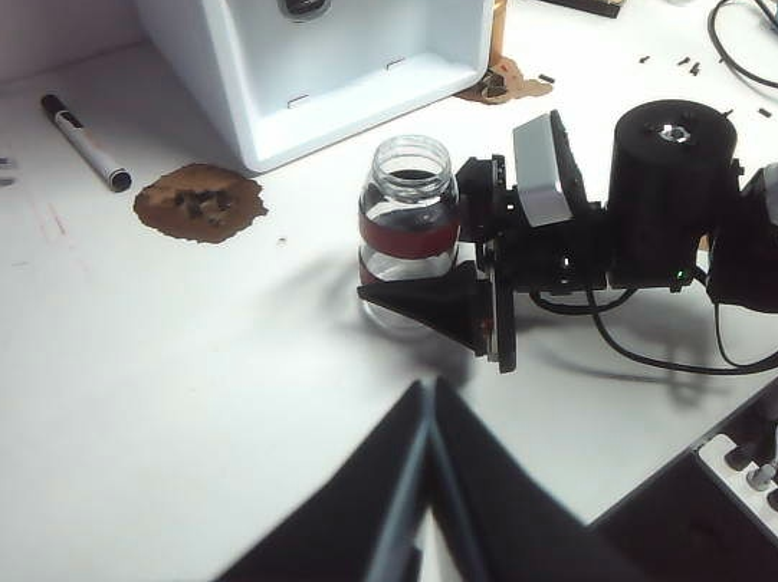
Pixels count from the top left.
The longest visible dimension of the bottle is 85 millimetres.
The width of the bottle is 55 millimetres.
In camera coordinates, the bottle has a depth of 366 millimetres.
